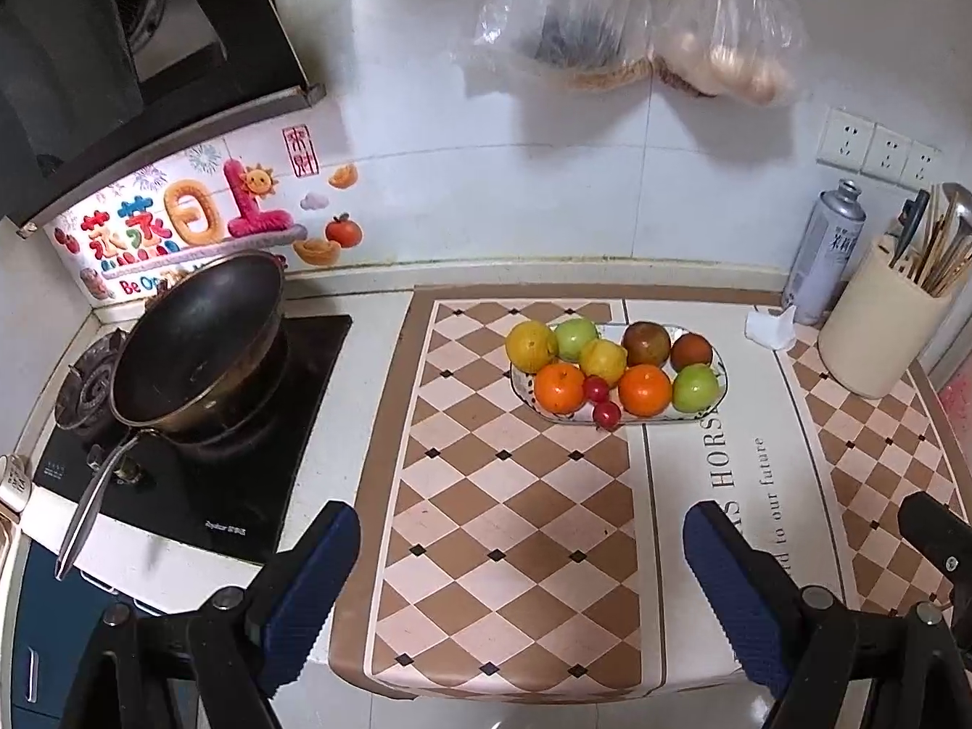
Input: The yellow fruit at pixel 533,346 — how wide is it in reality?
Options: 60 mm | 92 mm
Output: 60 mm
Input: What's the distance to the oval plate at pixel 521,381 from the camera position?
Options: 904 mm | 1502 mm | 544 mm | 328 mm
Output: 544 mm
